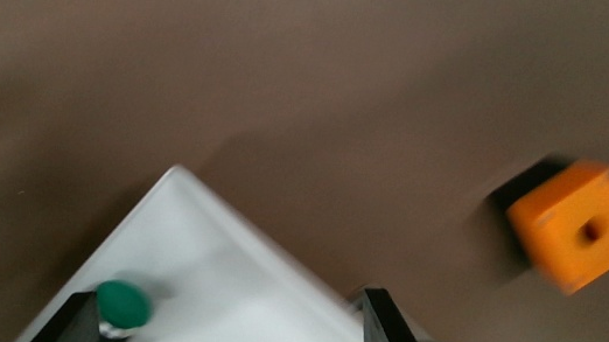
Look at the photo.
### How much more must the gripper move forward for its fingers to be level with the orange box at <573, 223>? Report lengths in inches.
around 7.6 inches

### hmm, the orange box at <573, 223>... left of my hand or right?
right

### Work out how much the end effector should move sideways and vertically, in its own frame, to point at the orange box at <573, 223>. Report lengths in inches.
10.5 inches to the right / 1.4 inches down

